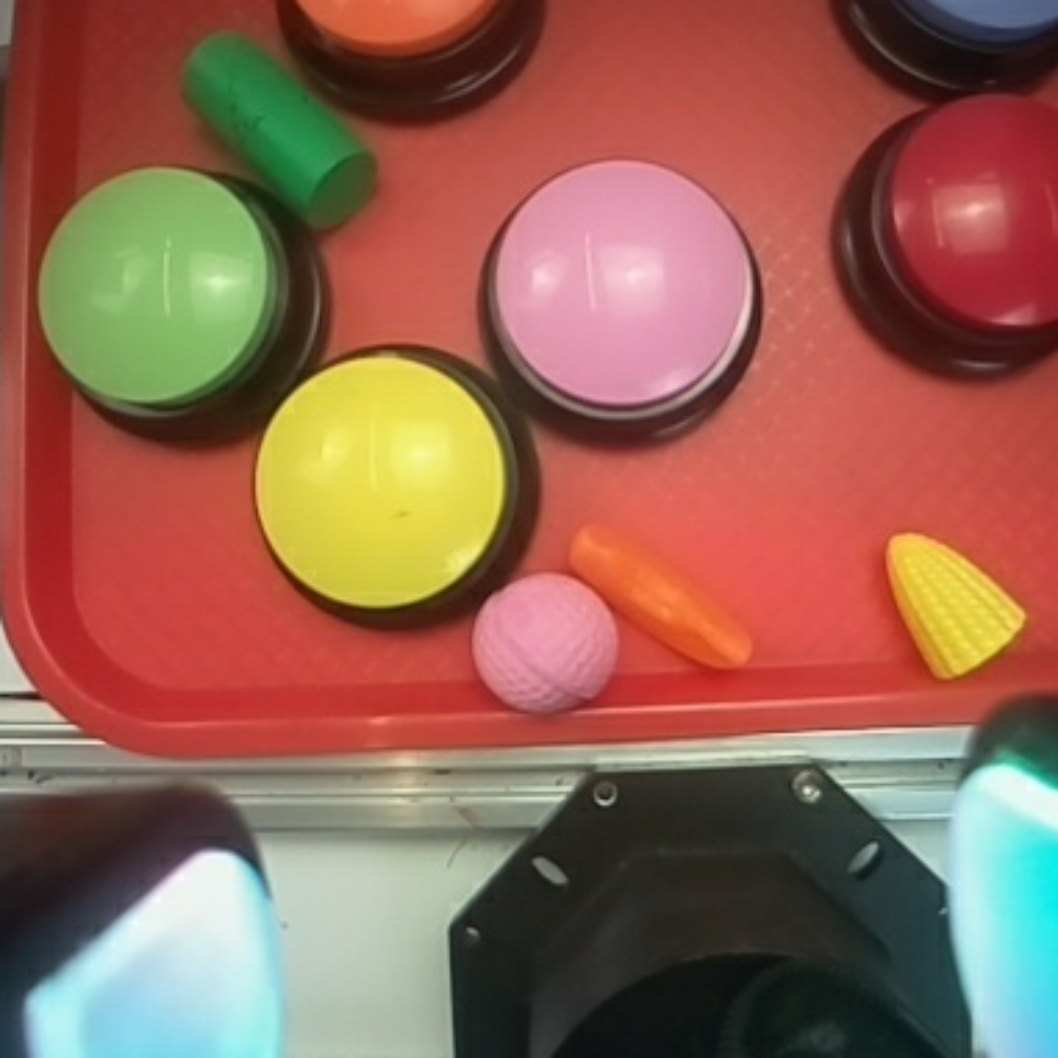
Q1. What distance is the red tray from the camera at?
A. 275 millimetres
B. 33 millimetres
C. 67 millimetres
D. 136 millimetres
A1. A. 275 millimetres

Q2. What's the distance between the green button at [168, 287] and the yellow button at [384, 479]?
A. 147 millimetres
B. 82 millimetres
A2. B. 82 millimetres

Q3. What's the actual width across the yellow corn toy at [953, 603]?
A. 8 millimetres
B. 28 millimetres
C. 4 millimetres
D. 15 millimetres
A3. B. 28 millimetres

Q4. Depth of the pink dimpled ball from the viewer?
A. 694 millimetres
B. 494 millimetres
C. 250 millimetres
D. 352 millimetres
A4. C. 250 millimetres

